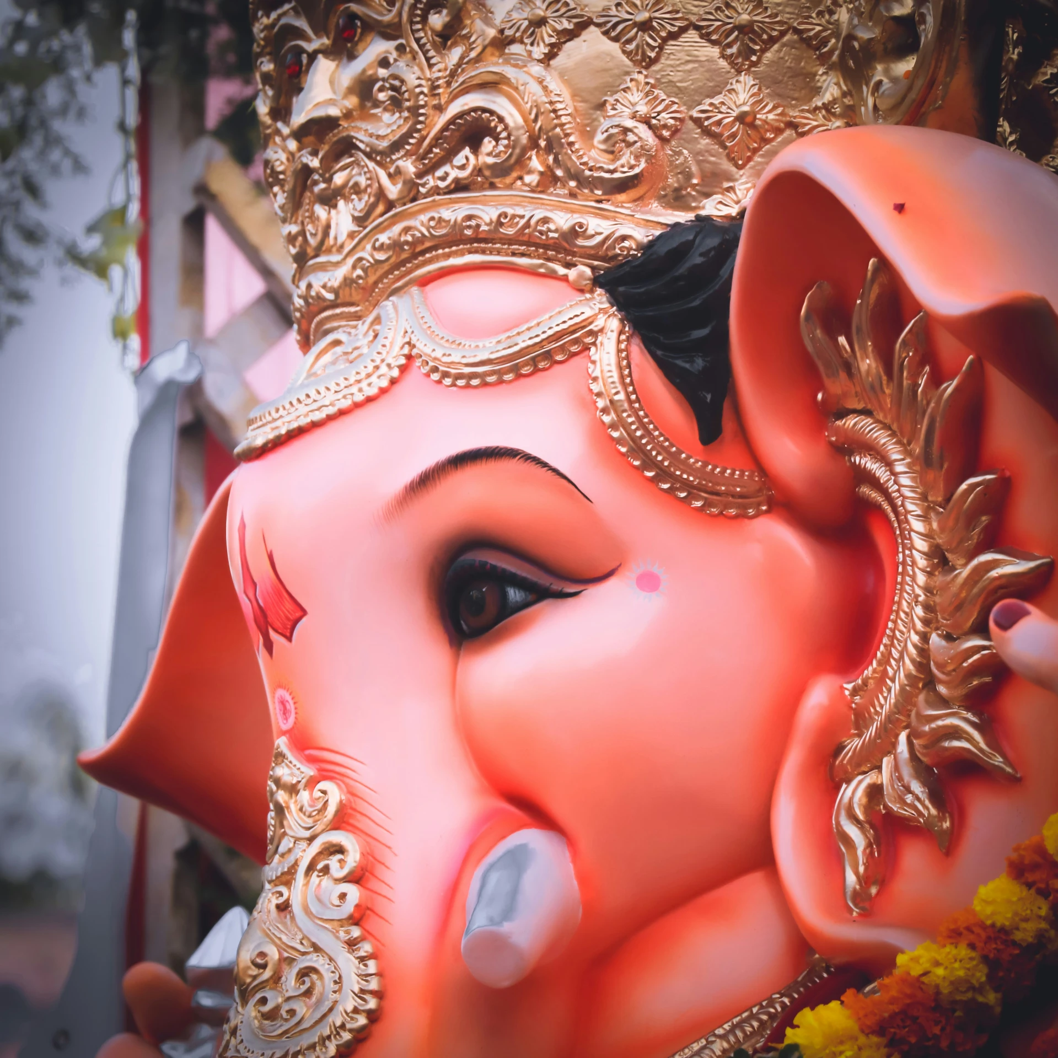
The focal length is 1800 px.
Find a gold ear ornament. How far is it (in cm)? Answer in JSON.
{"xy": [933, 572], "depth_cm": 112.8}
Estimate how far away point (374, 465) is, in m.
1.304
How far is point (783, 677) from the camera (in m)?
1.200
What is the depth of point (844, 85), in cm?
128.5
